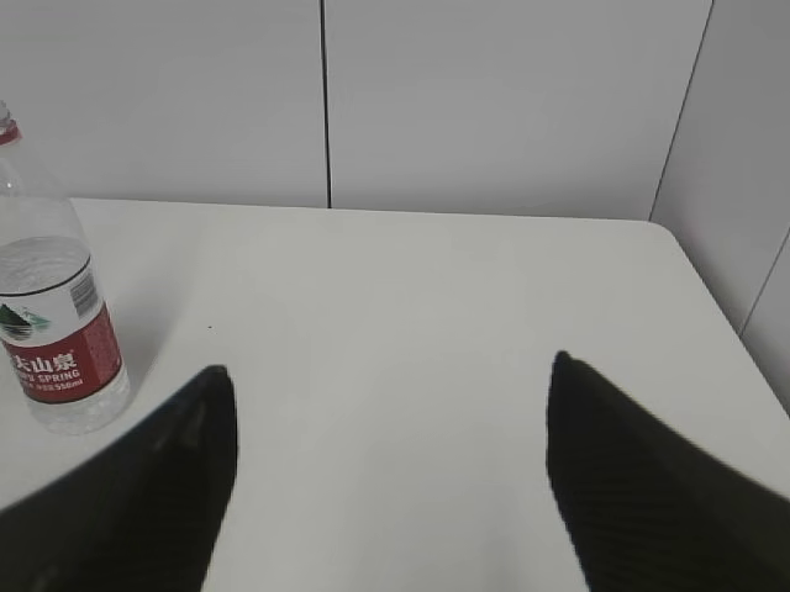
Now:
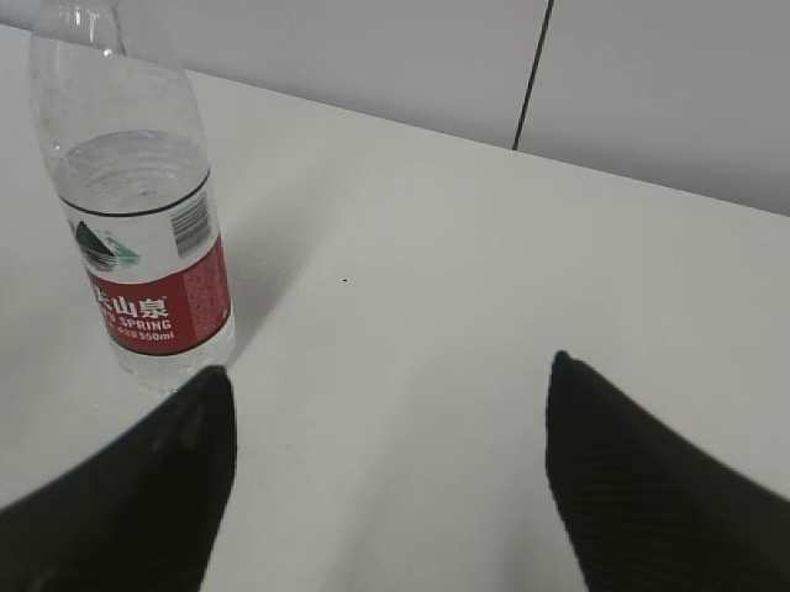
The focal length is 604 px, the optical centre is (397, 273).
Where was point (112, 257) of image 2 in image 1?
[29, 326]
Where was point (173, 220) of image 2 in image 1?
[71, 290]
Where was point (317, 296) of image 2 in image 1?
[189, 342]
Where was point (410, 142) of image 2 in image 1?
[241, 217]
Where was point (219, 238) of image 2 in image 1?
[104, 303]
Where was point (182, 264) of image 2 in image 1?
[81, 323]
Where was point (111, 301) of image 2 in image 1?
[30, 364]
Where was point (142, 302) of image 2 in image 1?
[55, 358]
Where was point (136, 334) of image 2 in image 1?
[52, 387]
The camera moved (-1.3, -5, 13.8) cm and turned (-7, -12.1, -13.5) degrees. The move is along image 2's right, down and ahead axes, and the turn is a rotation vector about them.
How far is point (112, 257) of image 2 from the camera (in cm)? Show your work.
Match in image 1: (29, 326)
Lens distortion: small
Corrected for the turn = (29, 326) rotated by (7, 12.1, 13.5) degrees = (190, 186)
Parallax in x = 190 - 112 = 78 px
Pixels from centre = 190 - 397 = -207 px
Depth = (focal length · move right - pixels from centre · move ahead) / parallax = (604 · (-1.3) - (-207) · 13.8) / 78 = (-785.2 - (-2856.6)) / 78 = 2071.4 / 78 = 26.6 cm
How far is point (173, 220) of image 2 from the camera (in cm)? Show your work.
Match in image 1: (71, 290)
Lens distortion: small
Corrected for the turn = (71, 290) rotated by (7, 12.1, 13.5) degrees = (230, 161)
Parallax in y = 161 - 220 = -59 px
Pixels from centre = 161 - 273 = -112 px
Depth = (focal length · move down - pixels from centre · move ahead) / parallax = (604 · (-5) - (-112) · 13.8) / (-59) = (-3020 - (-1545.6)) / (-59) = -1474.4 / (-59) = 25.0 cm
